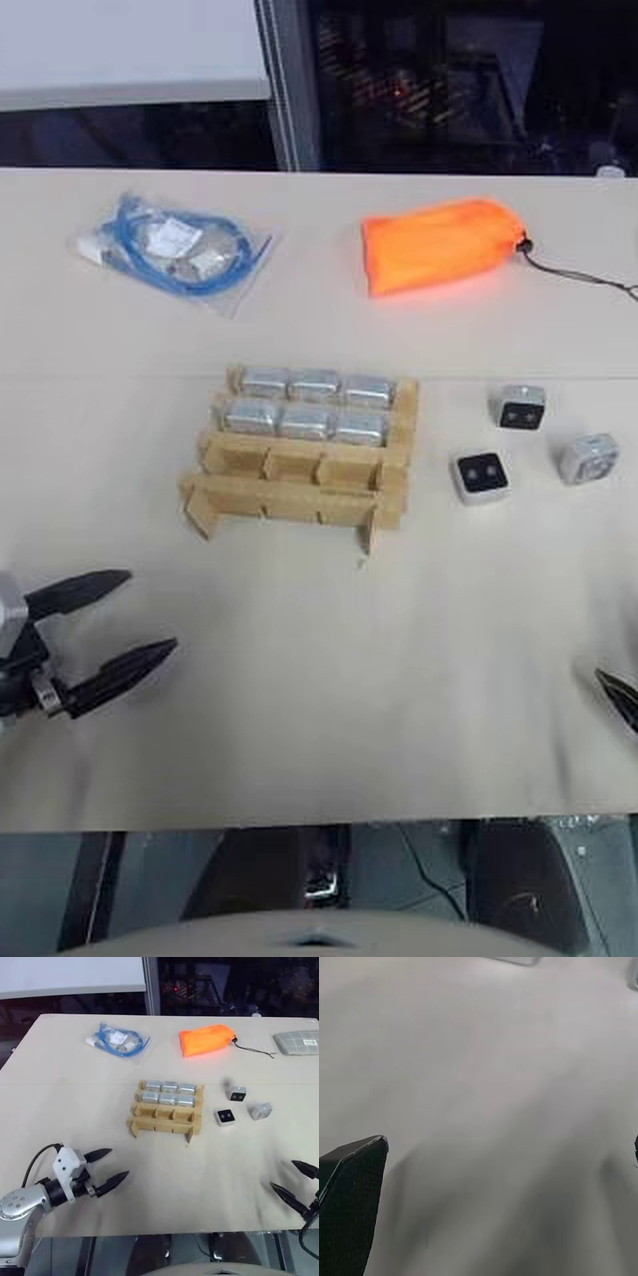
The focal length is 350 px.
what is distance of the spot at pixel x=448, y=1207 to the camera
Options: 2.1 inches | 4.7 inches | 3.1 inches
4.7 inches
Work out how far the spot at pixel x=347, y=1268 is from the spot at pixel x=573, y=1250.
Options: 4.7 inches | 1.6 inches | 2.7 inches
2.7 inches
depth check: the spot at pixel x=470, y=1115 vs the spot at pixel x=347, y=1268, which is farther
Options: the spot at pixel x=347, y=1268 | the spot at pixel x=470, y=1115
the spot at pixel x=470, y=1115
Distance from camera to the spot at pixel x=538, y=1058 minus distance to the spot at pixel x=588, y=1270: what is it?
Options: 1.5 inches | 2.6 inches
2.6 inches
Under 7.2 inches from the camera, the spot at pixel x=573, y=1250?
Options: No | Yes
Yes
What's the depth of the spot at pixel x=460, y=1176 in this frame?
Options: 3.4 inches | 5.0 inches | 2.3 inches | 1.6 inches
5.0 inches
